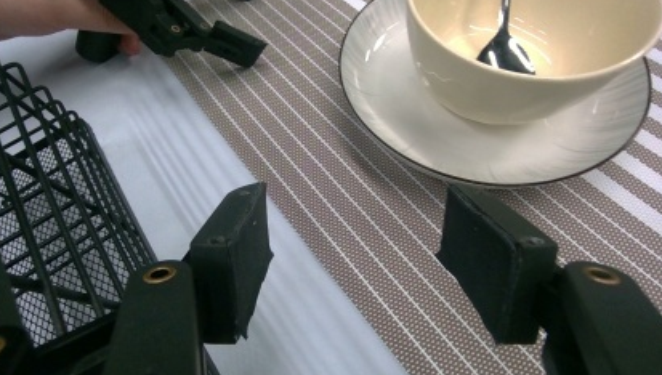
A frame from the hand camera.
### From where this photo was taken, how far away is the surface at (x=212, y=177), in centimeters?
22.8 cm.

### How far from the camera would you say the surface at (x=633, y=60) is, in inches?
5.9 in.

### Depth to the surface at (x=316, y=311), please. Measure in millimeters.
184 mm.

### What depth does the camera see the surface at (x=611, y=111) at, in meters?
0.205 m.

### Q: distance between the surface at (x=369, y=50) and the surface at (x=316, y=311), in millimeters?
177 mm.

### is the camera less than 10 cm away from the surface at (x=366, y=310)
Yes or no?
No.

